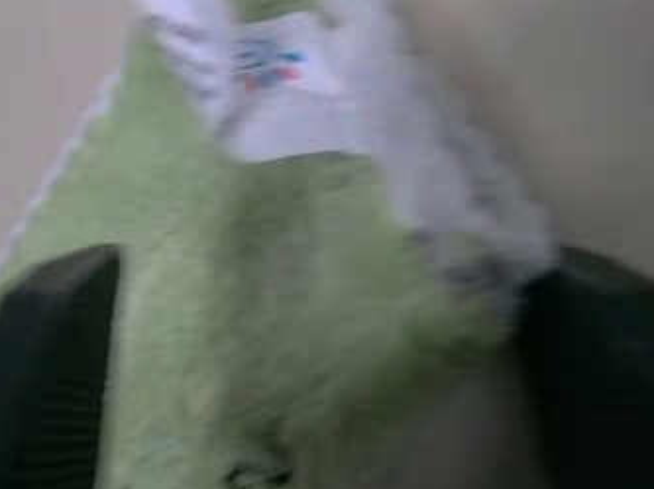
Between the point at (354, 401) and the white tag at (256, 69), how much farther out is the latter?
Around 3.0 cm
What's the camera depth reading for the point at (285, 472)?
Around 10.6 cm
If I drew a straight line from the point at (438, 36) to the white tag at (256, 69), how long would it be?
Around 3.1 cm
Distance from camera: which is greater, the point at (438, 36) or the point at (554, 271)?
The point at (438, 36)
